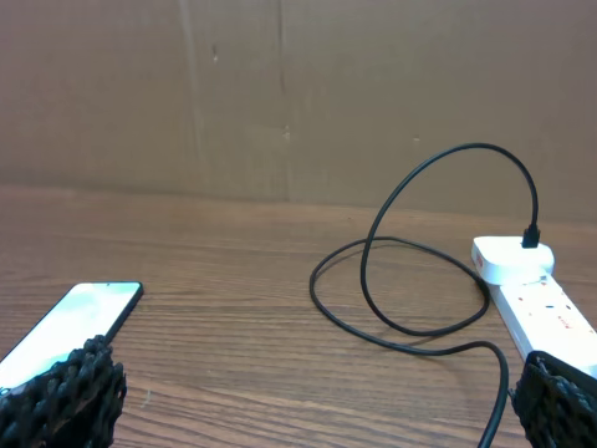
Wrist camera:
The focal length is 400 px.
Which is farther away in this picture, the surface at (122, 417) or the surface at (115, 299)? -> The surface at (115, 299)
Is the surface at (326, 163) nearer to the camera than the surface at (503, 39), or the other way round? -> The surface at (503, 39)
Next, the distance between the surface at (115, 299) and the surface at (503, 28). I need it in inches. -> 21.5 in
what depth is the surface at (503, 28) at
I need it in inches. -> 18.9 in
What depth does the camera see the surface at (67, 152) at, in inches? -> 28.5 in
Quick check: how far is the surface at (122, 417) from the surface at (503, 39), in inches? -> 22.3 in
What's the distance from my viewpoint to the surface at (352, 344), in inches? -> 14.0 in
